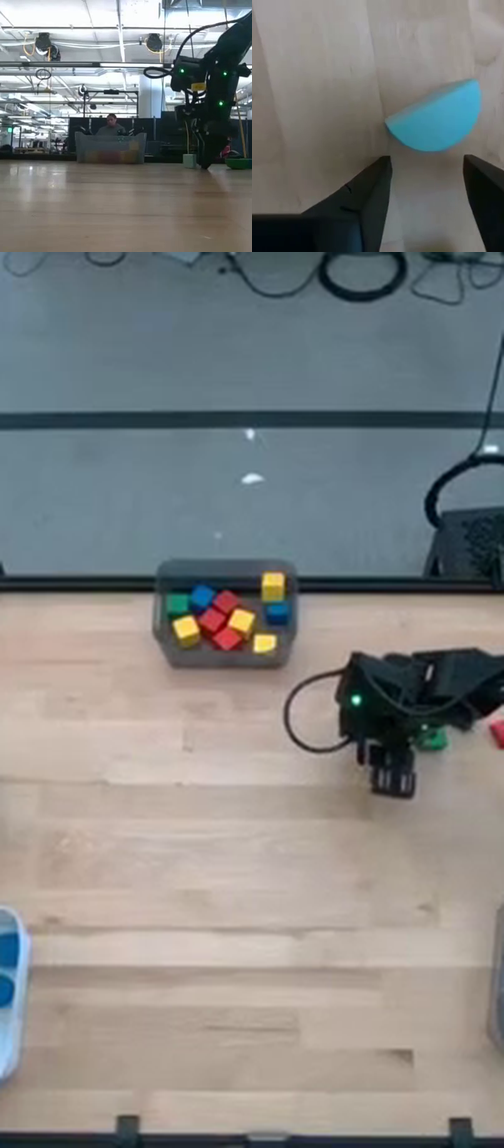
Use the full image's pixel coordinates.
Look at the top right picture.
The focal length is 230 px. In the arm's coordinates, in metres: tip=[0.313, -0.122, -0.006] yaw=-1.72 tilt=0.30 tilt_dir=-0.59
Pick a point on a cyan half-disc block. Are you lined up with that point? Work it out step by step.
Cyan half-disc block: at (436, 116)
Where the gripper would land: (422, 164)
Error right in the picture ≈ 0.002 m
Error up in the picture ≈ 0.025 m
Picture right, in the arm's axes = (cos(yaw), sin(yaw)) = (cos(-1.72), sin(-1.72)) = (-0.149, -0.989)
Picture up, in the arm's axes = (-sin(yaw), cos(yaw)) = (0.989, -0.149)
Move = error right × picture right + error up × picture up = 0.002 × (-0.149, -0.989) + 0.025 × (0.989, -0.149) = (0.024, -0.006) m
Target = tip + move = (0.313, -0.122) + (0.024, -0.006) = (0.337, -0.128) m
Distance to move = √(0.024² + (-0.006)²) = 0.025 m
Lined up (within 0.02 m)? 0.025 ≥ 0.02, so no
